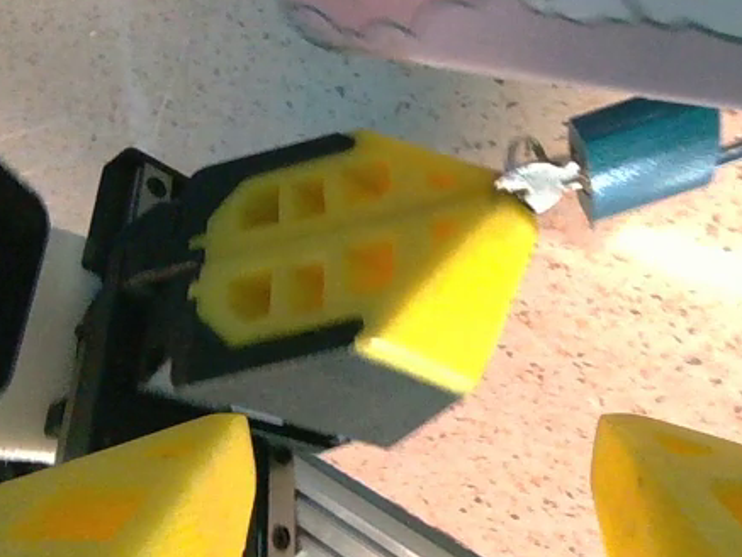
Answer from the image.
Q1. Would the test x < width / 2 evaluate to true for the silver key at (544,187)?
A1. No

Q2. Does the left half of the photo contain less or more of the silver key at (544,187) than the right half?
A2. Less

